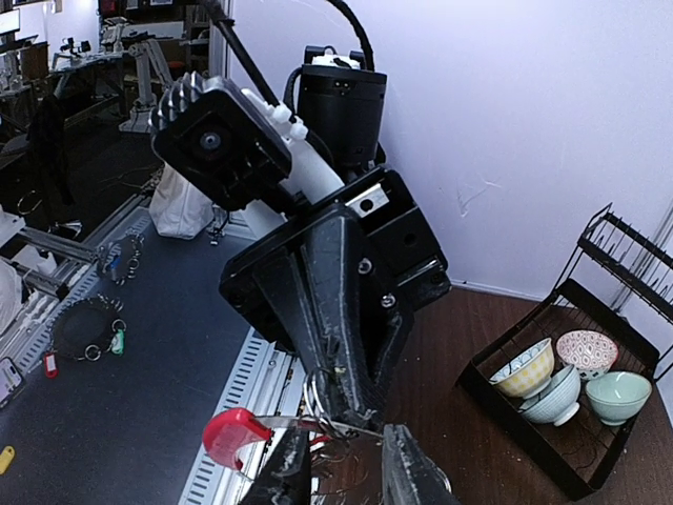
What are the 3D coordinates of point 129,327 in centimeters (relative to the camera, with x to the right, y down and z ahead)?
(-35.3, 13.1, 51.6)

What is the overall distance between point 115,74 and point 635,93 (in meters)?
4.484

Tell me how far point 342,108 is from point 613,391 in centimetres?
62.1

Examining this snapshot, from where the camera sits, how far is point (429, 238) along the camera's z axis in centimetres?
16.3

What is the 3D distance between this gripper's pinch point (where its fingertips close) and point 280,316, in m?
0.053

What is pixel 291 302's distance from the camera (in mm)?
129

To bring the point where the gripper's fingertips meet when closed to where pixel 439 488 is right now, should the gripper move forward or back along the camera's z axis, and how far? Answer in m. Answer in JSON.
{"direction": "back", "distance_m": 0.033}

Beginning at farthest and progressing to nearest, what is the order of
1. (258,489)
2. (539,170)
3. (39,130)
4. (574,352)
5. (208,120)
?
1. (39,130)
2. (539,170)
3. (574,352)
4. (208,120)
5. (258,489)

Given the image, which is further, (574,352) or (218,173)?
(574,352)

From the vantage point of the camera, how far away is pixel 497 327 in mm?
636

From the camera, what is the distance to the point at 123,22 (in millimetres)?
2865

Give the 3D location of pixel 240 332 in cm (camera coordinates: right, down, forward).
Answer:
(-16.3, 13.5, 55.2)

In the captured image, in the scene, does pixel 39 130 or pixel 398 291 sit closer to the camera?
pixel 398 291

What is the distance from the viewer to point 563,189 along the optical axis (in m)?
0.620

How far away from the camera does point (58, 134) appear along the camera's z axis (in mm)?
1489

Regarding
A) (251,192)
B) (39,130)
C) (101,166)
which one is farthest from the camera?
(101,166)

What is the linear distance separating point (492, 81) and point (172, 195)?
644mm

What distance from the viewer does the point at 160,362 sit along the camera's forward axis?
47.9 centimetres

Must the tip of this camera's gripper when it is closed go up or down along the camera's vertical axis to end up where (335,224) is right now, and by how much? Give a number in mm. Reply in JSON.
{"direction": "up", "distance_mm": 64}

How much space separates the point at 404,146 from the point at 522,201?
0.868ft

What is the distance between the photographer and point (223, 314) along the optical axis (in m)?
0.577

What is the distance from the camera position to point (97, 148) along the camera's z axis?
2.715 metres

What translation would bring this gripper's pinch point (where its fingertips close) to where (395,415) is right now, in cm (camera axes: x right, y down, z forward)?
(7.7, 18.4, 38.2)

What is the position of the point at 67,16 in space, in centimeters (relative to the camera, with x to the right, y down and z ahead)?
(-280.9, -239.5, 236.1)

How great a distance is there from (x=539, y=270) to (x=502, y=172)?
26.2cm

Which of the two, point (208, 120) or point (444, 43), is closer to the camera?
point (208, 120)

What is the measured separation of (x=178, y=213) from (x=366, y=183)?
0.602m
